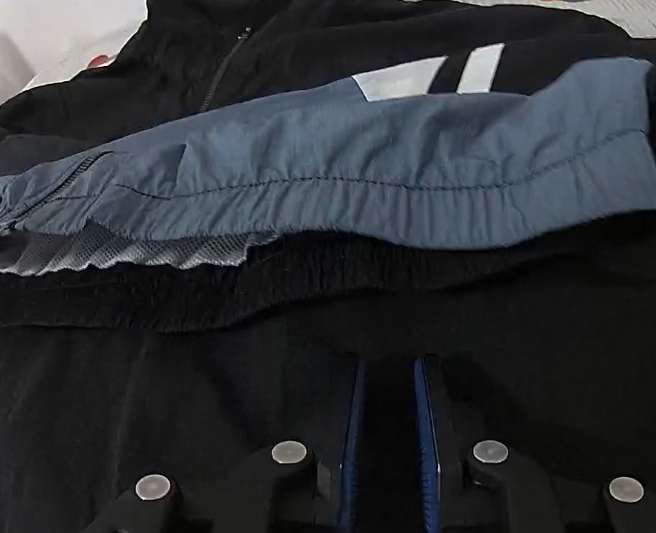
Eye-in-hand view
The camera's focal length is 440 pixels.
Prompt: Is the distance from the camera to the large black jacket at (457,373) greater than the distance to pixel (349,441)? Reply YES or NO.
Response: YES

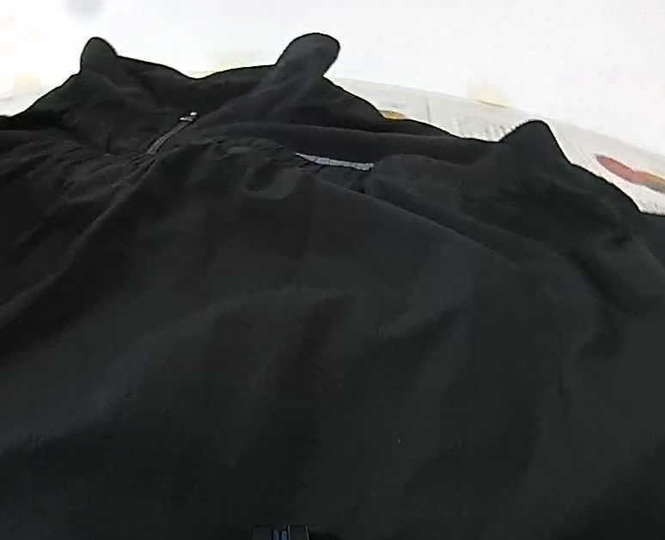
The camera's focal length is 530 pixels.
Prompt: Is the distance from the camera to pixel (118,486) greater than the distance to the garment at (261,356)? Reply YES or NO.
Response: NO

